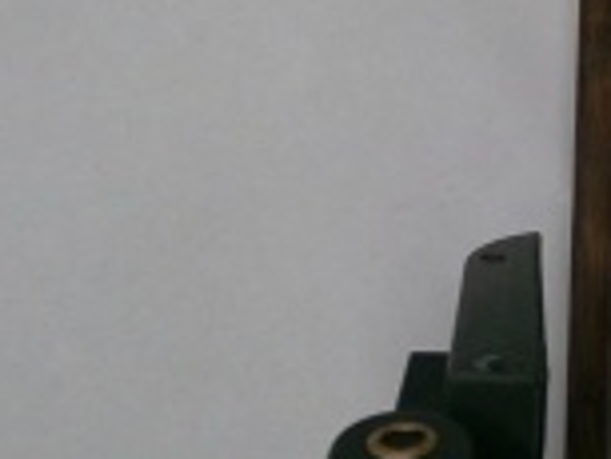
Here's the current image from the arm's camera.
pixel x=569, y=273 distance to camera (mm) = 122
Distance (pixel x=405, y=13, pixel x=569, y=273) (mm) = 56
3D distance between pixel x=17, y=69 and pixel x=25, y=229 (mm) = 33
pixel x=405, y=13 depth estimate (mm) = 150
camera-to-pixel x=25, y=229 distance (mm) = 156
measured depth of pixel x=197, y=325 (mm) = 139
